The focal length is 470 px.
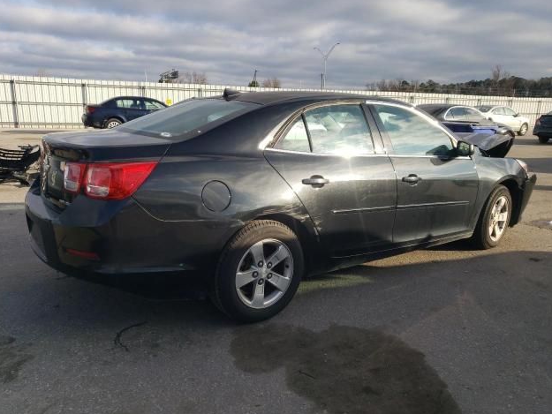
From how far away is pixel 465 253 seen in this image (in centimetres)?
485

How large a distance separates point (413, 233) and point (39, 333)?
9.62 ft

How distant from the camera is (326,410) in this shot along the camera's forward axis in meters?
2.36

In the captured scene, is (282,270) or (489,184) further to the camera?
(489,184)

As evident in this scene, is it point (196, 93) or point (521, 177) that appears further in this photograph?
point (196, 93)

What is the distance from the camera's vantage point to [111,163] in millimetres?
2737

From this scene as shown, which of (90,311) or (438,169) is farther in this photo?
(438,169)

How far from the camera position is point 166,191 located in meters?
2.79

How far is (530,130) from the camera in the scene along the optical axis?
32.5 meters

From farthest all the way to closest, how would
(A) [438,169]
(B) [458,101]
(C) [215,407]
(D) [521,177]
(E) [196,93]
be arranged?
(B) [458,101], (E) [196,93], (D) [521,177], (A) [438,169], (C) [215,407]

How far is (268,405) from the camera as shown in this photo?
2.38 m

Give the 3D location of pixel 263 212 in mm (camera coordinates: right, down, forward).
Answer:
(-81, 34, 3077)

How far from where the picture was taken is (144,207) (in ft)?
9.00

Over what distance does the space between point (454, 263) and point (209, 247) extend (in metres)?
2.70

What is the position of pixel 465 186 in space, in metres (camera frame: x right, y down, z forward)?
(1.77, -0.19, 4.38)

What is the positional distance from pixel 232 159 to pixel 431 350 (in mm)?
1739

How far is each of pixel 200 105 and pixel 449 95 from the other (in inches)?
1359

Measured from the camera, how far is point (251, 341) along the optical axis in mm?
3015

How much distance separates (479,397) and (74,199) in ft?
8.25

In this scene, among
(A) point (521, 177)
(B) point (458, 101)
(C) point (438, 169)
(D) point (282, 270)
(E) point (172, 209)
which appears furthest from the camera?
(B) point (458, 101)

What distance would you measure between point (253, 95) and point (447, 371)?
2424 millimetres

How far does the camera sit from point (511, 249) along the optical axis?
505 cm

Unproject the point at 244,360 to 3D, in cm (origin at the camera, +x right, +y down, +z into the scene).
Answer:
(-19, 91, 279)
